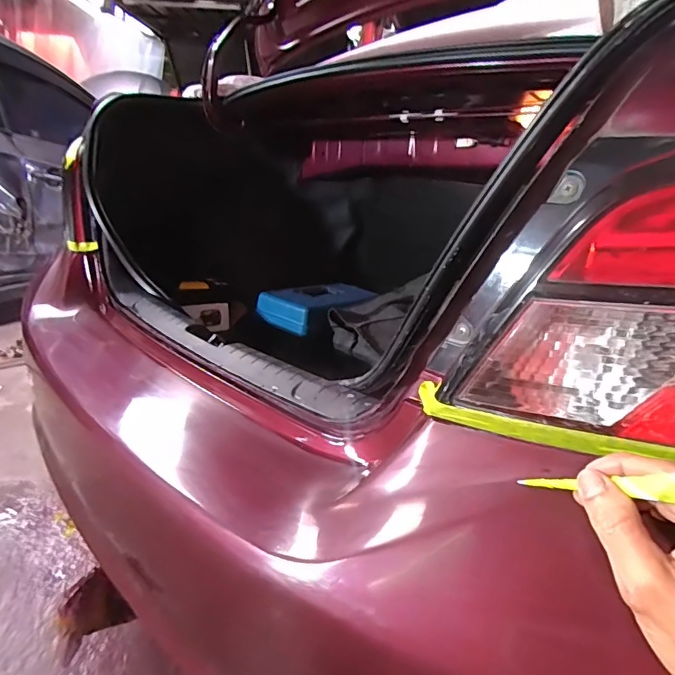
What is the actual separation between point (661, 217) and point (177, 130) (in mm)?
1099

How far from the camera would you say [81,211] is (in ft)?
3.05

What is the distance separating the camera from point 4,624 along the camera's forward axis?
40.61 inches

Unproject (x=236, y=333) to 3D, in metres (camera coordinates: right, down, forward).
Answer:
(-0.275, -0.010, 1.257)

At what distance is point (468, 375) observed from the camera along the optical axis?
1.102 feet

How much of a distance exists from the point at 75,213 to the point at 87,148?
0.13m

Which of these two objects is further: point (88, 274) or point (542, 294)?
point (88, 274)

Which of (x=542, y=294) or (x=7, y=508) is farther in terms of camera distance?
(x=7, y=508)

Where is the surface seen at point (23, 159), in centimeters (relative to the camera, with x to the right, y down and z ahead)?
(-150.0, -84.9, 219.4)

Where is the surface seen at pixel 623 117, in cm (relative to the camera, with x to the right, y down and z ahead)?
(20.0, -15.4, 32.2)

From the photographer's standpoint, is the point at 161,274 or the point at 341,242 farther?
the point at 341,242

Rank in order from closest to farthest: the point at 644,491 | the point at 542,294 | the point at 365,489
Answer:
the point at 644,491
the point at 542,294
the point at 365,489

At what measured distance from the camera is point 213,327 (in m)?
1.25

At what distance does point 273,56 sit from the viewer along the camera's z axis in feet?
3.98

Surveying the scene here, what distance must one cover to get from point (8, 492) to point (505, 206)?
1689 millimetres

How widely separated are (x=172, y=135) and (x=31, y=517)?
1170mm

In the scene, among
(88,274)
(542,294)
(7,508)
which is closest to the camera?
(542,294)

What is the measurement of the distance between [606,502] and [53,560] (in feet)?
4.58

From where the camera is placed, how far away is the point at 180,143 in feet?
3.74

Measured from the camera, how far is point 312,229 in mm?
1561

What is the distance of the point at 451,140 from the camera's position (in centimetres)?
103.3

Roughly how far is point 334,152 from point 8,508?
1.43 metres

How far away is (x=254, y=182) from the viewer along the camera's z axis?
1.37 meters
